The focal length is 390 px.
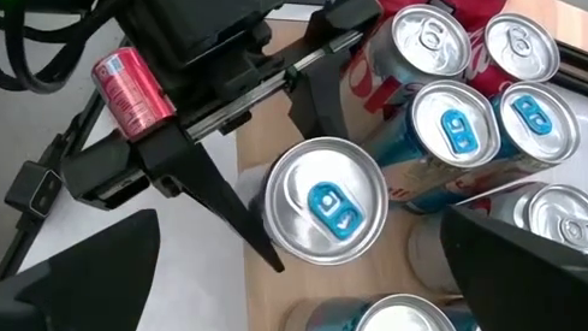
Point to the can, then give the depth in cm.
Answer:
[325, 204], 16.1 cm

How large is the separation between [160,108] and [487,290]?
14.5 cm

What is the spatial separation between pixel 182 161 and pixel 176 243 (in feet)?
0.90

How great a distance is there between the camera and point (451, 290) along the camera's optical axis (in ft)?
0.98

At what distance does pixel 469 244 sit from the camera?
0.323 feet

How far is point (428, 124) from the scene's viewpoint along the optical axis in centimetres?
21.5

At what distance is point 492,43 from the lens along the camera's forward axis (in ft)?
0.86

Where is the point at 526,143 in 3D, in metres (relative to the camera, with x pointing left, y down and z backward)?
(-0.128, -0.012, -0.225)

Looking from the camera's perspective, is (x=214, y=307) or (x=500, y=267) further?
(x=214, y=307)

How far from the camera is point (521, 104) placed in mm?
236

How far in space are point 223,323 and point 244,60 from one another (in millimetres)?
317

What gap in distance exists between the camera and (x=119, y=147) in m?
0.17

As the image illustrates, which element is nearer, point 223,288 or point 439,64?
point 439,64

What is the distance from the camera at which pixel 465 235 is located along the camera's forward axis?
0.329ft

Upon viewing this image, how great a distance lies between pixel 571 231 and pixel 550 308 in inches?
7.09

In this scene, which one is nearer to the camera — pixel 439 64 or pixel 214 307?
pixel 439 64

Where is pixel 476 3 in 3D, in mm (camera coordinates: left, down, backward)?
(-128, -114, -282)

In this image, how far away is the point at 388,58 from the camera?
24.6cm
